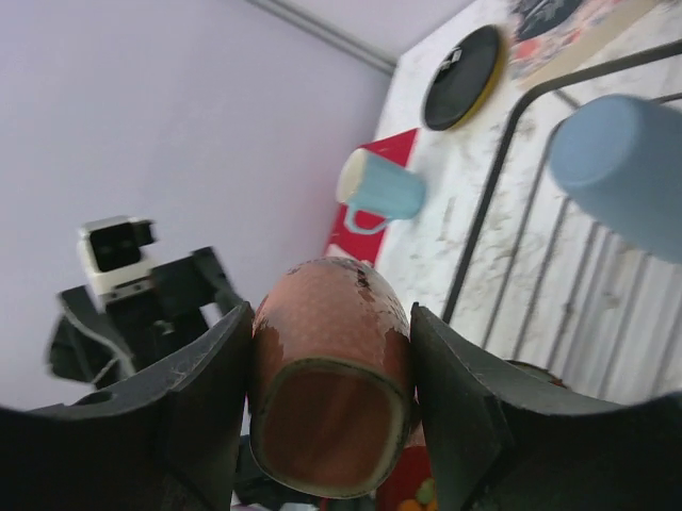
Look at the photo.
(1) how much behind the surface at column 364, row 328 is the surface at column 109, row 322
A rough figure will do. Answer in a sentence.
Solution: The gap is 18 centimeters.
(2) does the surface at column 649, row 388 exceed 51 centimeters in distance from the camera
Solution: No
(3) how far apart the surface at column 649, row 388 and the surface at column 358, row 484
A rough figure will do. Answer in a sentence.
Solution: It comes to 25 centimeters.
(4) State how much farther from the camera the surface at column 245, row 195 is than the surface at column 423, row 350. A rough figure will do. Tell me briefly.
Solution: 73 centimeters, approximately.
